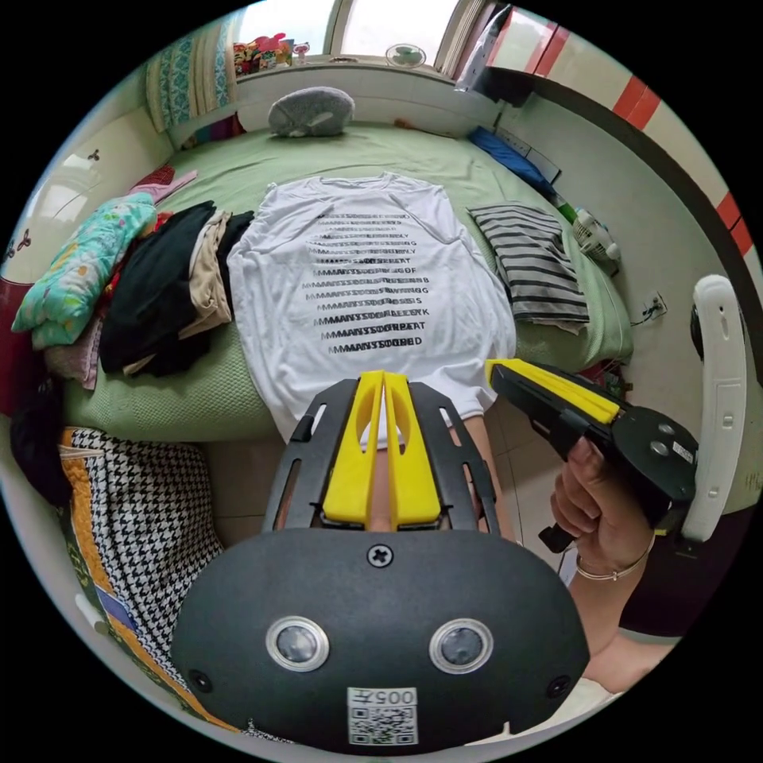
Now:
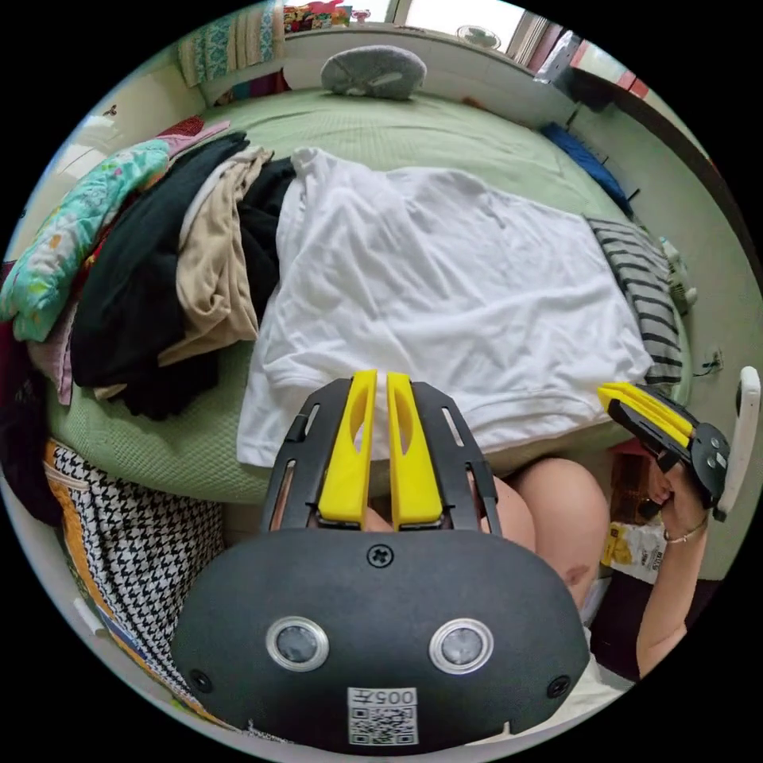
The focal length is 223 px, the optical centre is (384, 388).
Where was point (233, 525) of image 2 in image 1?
[223, 509]
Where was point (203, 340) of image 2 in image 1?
[203, 323]
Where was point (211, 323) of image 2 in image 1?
[208, 313]
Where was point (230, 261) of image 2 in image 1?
[215, 284]
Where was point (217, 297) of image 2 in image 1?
[211, 300]
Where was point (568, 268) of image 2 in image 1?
[436, 250]
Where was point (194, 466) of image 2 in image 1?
[193, 402]
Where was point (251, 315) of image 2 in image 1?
[227, 309]
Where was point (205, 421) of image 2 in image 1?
[202, 372]
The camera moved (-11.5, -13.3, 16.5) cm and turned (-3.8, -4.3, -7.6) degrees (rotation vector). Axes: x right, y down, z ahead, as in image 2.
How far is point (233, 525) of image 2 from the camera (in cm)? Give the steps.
In image 1: (223, 509)
Lens distortion: too large to triangulate
Depth by eye ≈ 58.7 cm
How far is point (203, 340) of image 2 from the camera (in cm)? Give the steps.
In image 1: (203, 323)
Lens distortion: too large to triangulate
Depth by eye ≈ 16.2 cm
